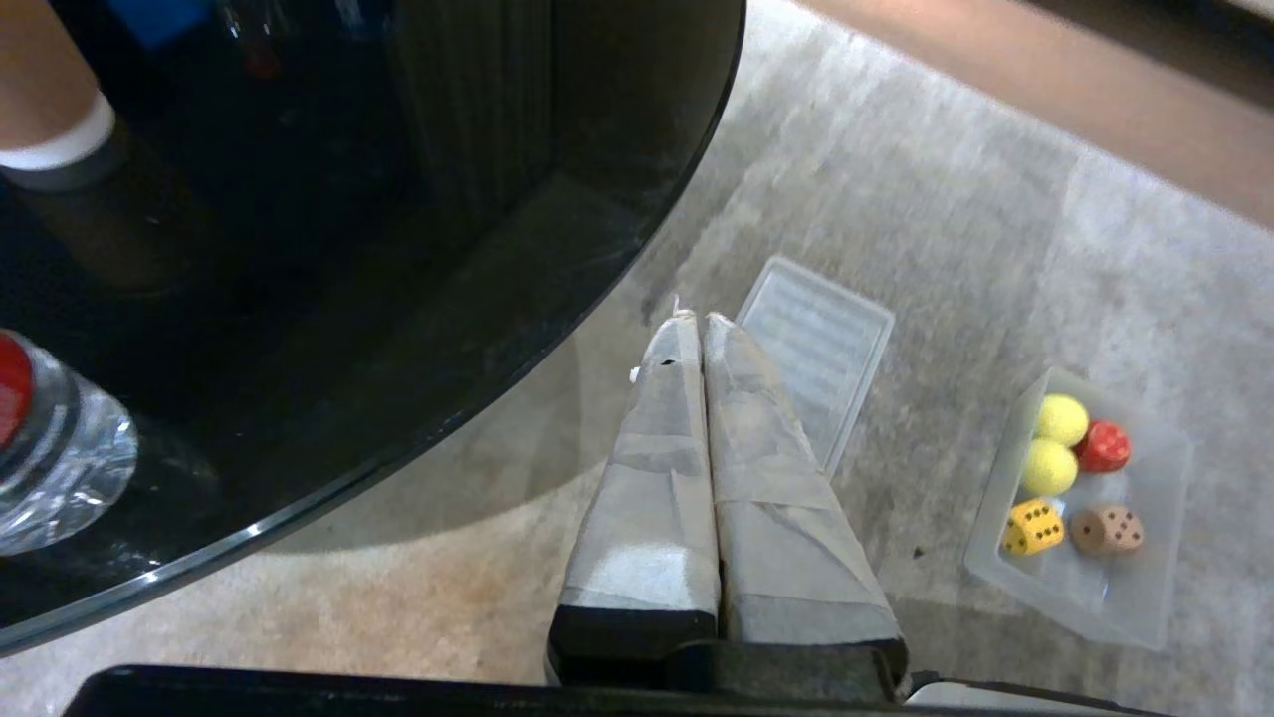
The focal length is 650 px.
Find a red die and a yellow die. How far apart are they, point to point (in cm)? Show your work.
Red die: pixel (1103, 451), depth ≈ 75.2 cm
Yellow die: pixel (1032, 534), depth ≈ 69.6 cm
Difference across the image ≈ 14.4 cm
Depth difference = 75.2 - 69.6 = 5.6 cm
Total distance = √(difference across the image² + depth difference²) = √(14.4² + 5.6²) = 15.5 cm
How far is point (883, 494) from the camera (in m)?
0.755
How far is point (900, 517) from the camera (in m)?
0.745
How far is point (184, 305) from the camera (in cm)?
29.0
